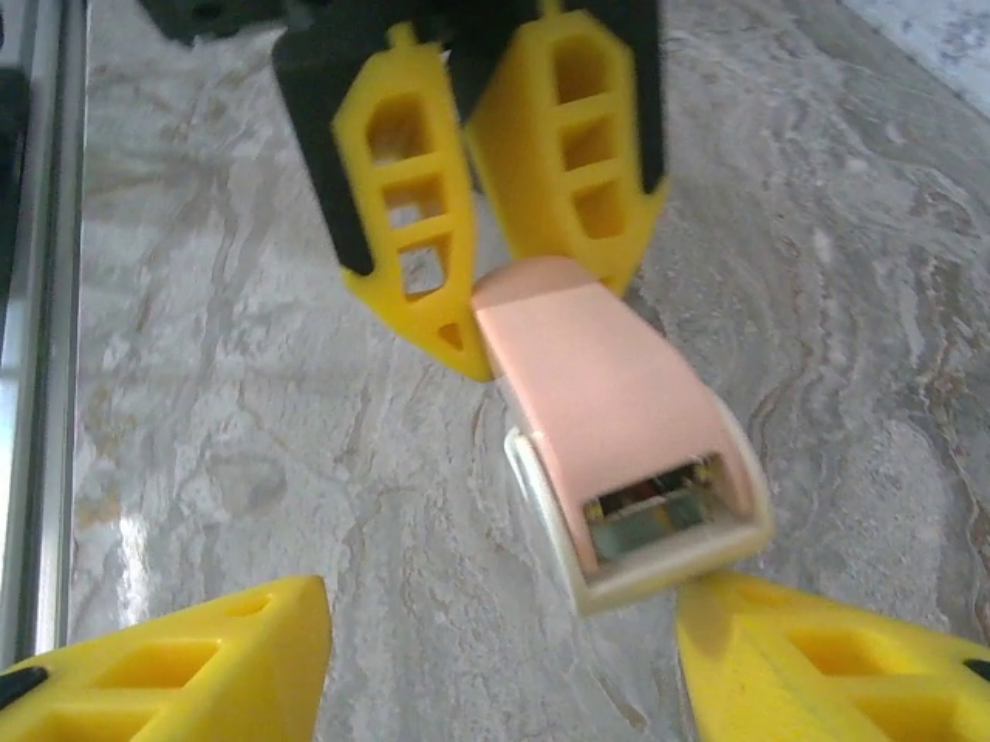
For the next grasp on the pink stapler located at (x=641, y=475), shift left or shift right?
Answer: Right
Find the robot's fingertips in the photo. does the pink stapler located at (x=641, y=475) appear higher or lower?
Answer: Higher
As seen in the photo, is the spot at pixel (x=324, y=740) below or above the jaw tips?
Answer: Below
